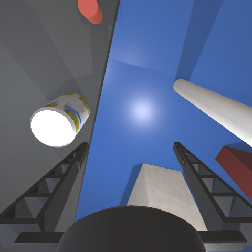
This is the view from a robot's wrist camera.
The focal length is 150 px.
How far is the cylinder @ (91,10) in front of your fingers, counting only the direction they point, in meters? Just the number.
0.138
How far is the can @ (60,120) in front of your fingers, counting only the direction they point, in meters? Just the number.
0.081
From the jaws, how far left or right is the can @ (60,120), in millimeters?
left by 114
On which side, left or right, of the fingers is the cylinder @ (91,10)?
left
